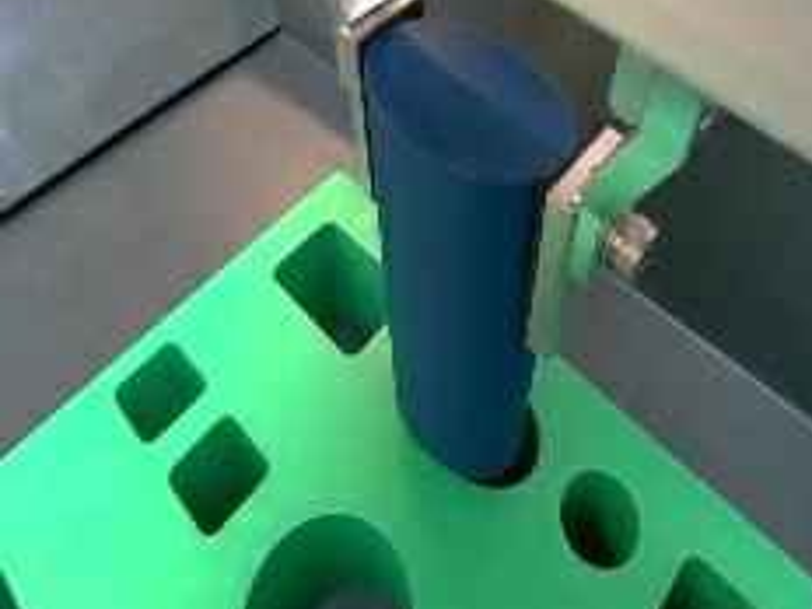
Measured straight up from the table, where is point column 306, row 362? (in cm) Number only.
4.8
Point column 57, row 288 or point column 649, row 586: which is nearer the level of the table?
point column 57, row 288
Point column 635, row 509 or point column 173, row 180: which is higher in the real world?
point column 635, row 509
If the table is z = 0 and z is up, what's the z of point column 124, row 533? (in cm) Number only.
4.7
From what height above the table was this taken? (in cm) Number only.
21.7
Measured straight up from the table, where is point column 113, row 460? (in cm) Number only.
4.7
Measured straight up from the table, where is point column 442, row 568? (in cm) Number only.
4.7
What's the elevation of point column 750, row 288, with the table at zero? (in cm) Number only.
3.1
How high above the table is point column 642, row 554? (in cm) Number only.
4.8
